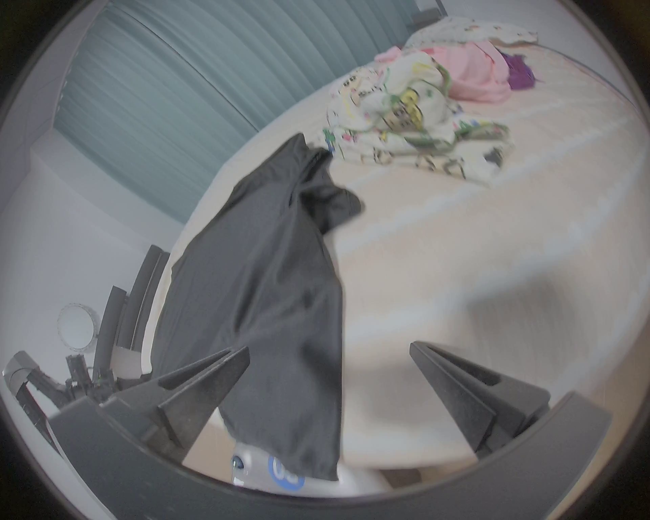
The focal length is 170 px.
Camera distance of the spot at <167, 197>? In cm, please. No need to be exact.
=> Maybe 164 cm.
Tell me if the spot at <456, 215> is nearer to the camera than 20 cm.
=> yes
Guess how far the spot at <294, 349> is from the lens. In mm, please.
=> 120 mm or so.
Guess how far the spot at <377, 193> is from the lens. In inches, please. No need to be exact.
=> The depth is 6 in.
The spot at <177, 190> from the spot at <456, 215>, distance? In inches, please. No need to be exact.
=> I'd say 99 in.
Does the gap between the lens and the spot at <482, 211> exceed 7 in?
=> no
